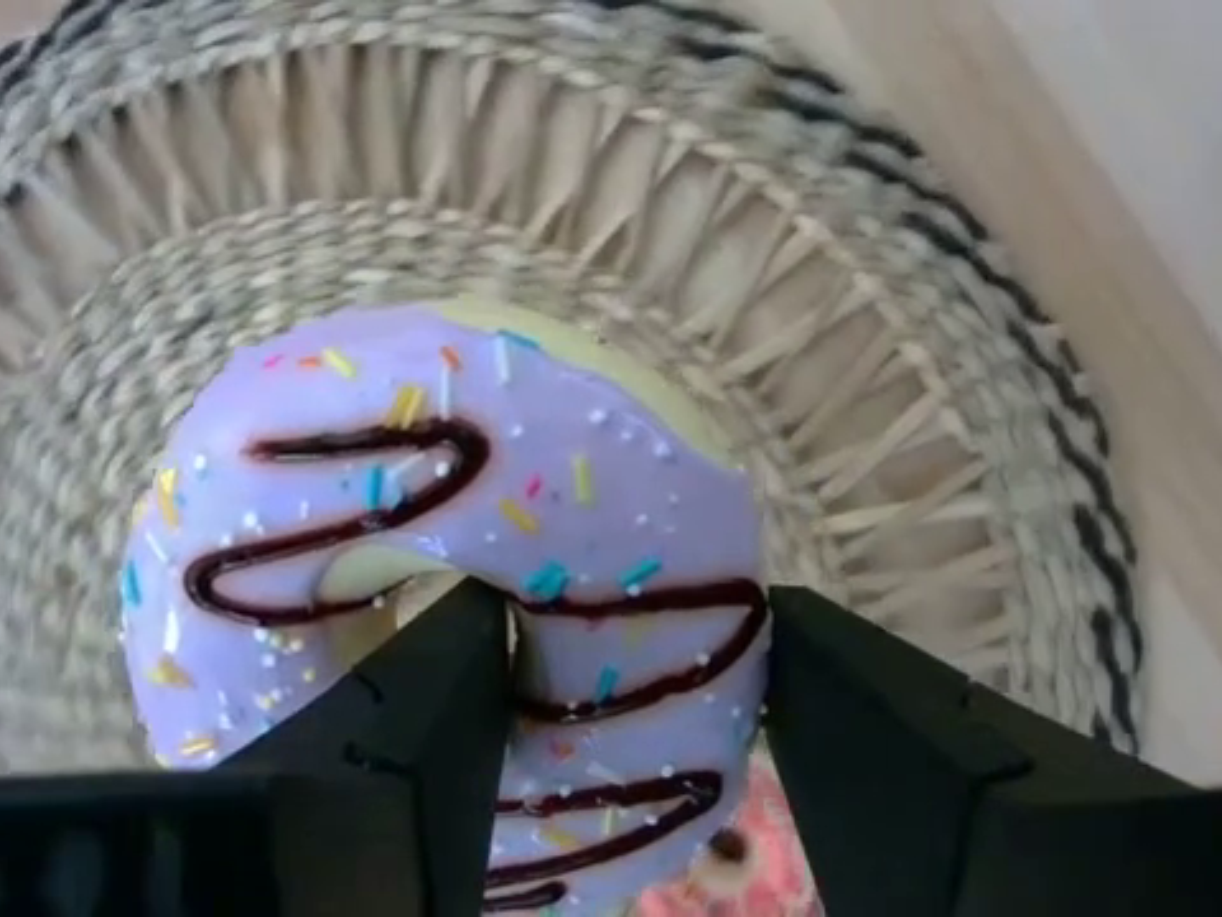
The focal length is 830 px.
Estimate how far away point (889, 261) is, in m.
0.179
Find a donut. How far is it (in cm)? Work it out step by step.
Pixel: (434, 436)
Edge pixels: (163, 454), (758, 721)
Apparent span = √((758 - 163)² + (721 - 454)²) = 652 px
Real span ≈ 7.4 cm
Depth = focal length × real span / apparent span = 830 × 7.4 / 652 = 9.4 cm
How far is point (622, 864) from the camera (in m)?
0.097
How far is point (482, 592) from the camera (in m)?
0.096
